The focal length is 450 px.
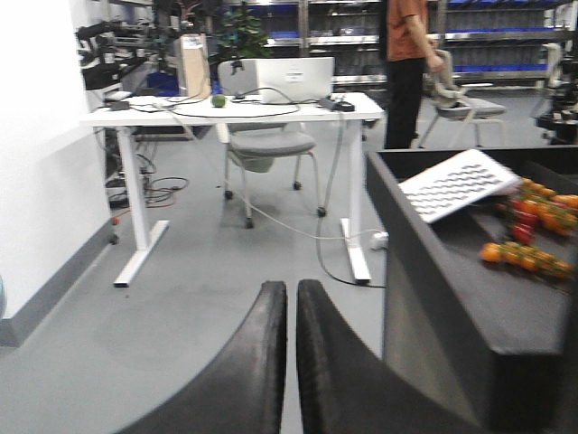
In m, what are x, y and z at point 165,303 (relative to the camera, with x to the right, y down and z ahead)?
(-0.503, 0.424, 1.873)

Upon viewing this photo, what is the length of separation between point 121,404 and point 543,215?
1.26 meters

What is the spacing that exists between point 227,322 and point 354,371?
1738mm

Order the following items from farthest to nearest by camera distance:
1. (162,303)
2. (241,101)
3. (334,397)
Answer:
(241,101) > (162,303) > (334,397)

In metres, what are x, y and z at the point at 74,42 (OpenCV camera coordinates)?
(-0.975, -0.734, 2.078)

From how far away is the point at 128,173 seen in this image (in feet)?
6.95

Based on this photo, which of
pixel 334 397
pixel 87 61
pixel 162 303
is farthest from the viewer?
pixel 87 61

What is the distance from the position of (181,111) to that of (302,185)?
148.5cm

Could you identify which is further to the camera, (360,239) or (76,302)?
(360,239)

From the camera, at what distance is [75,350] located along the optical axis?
1.61 m

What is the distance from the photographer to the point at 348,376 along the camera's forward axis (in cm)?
7.3

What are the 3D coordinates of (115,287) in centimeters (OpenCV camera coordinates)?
(-76.2, 38.0, 200.3)

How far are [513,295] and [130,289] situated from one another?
5.607ft

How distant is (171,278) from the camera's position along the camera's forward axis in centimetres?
206.1

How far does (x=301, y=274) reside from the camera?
207.0 centimetres

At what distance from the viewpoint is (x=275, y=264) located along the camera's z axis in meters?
2.16

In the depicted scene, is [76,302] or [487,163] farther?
[76,302]

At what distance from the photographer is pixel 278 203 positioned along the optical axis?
2902 mm

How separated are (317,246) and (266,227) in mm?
381

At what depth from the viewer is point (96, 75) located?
246.5 centimetres

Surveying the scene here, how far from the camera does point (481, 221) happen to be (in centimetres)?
78.3

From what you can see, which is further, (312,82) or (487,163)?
(312,82)

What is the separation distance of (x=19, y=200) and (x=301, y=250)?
125.9cm
